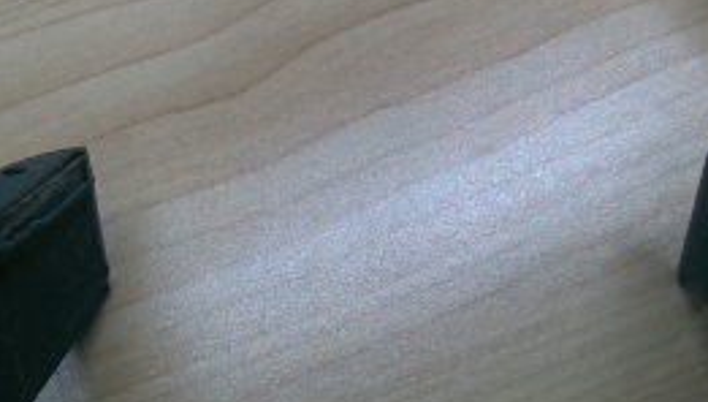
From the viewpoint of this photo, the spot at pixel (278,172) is 10 cm away.
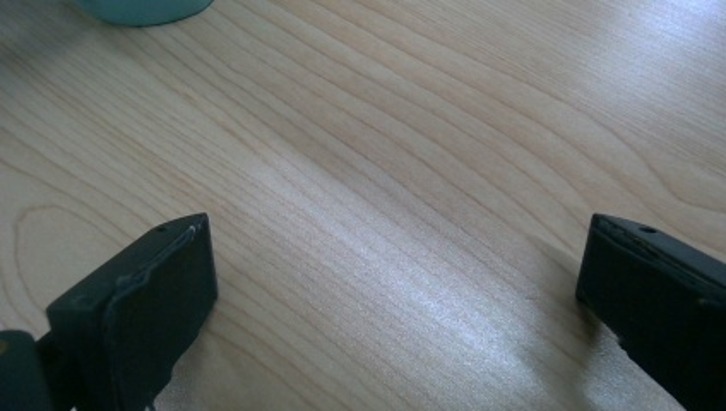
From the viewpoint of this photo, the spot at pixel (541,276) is 10 cm away.
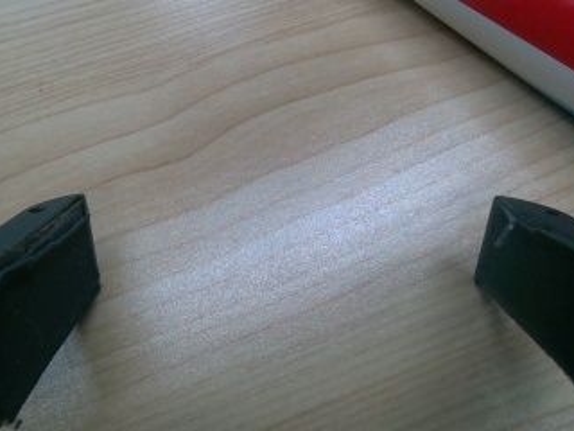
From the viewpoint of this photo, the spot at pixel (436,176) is 11 cm away.
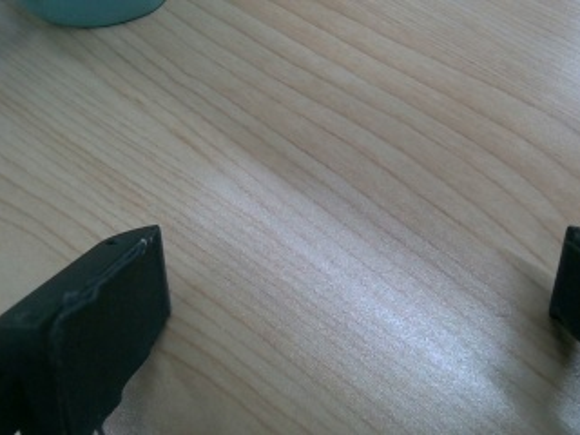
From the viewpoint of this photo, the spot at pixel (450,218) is 10 cm away.
